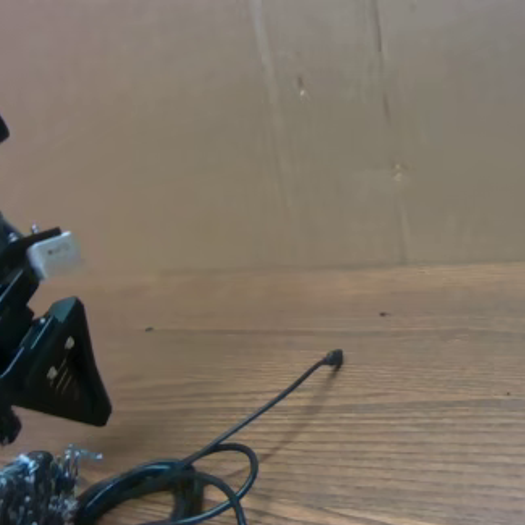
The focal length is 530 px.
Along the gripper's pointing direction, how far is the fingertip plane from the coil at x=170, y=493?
19.8 cm
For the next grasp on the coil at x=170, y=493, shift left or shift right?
left
